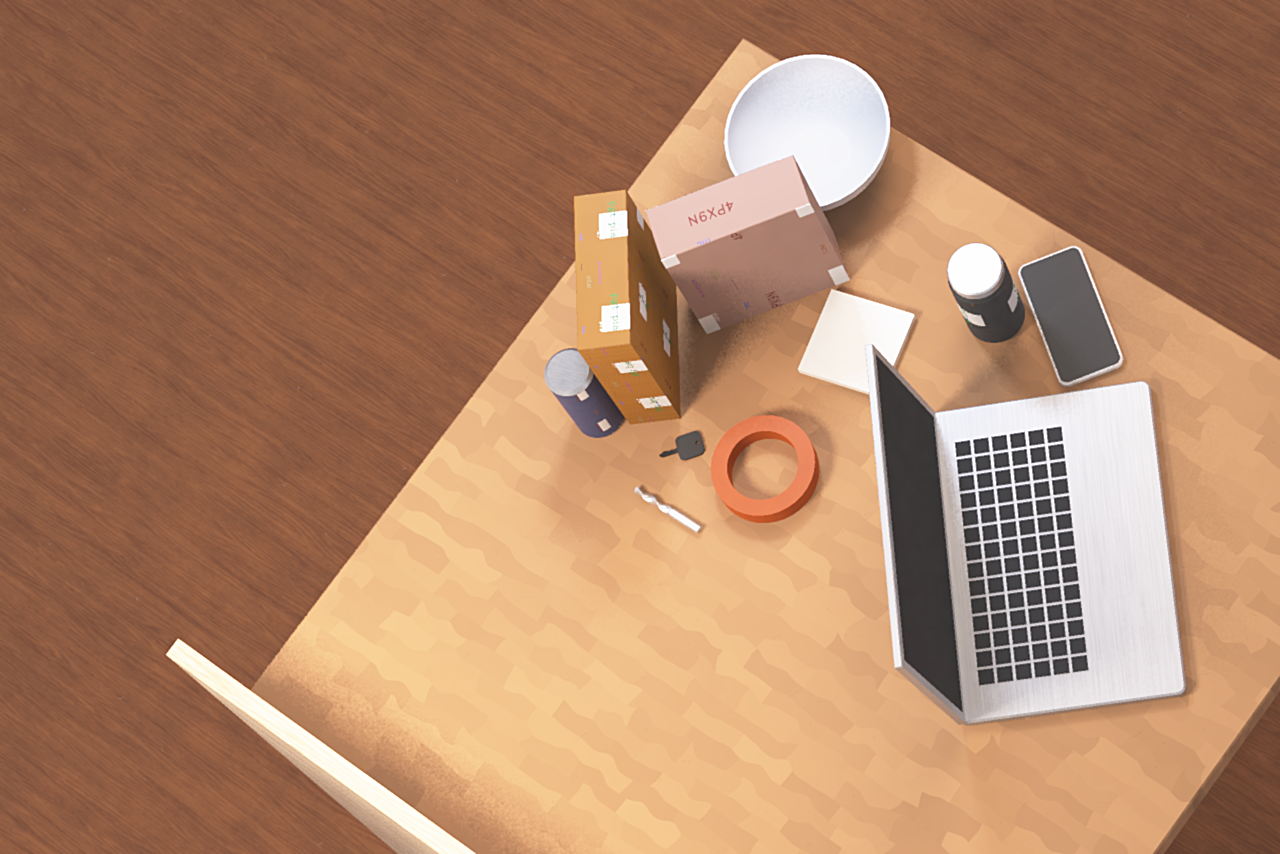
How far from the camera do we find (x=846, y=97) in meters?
4.450

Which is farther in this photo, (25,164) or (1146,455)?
(25,164)

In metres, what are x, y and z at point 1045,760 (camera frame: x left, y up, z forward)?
(-0.404, -0.332, 4.162)

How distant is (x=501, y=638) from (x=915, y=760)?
46.4cm

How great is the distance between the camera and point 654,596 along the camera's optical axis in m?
4.326

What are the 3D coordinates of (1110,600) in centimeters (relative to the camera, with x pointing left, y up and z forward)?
(-47.2, -17.4, 419.1)

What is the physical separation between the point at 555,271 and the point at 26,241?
74.1 centimetres

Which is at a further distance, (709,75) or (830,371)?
(709,75)

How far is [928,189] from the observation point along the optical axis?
441.2 cm

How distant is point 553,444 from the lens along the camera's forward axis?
14.485 ft

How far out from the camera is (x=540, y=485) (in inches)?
173.31

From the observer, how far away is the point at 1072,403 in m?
4.275

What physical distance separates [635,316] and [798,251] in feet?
0.639

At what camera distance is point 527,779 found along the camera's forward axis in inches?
168.90

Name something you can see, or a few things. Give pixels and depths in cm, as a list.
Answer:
- jar (985,293): 421.2 cm
- key (687,446): 437.3 cm

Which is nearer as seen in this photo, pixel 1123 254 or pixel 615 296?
pixel 615 296

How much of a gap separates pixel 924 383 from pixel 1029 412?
121 millimetres

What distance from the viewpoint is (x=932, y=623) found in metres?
4.136
